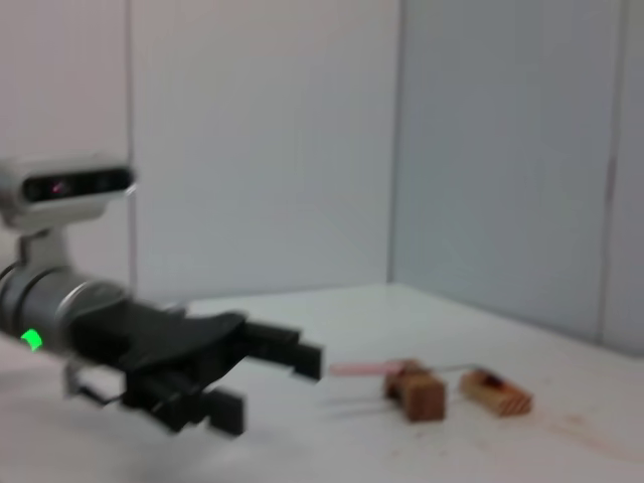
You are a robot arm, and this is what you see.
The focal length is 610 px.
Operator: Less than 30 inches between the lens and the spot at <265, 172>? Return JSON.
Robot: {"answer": false}
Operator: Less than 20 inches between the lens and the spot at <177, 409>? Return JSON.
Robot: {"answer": true}
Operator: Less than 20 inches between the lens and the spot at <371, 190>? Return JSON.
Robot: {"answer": false}
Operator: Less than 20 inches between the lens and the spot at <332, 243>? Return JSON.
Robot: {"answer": false}
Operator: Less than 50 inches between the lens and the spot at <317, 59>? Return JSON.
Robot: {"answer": true}
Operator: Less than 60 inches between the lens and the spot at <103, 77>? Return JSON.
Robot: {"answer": true}
